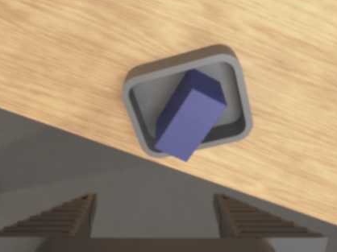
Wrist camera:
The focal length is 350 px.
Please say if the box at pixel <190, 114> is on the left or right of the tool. right
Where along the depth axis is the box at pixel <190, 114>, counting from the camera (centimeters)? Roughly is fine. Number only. 34
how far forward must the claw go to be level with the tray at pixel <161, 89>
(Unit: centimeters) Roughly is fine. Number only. 22
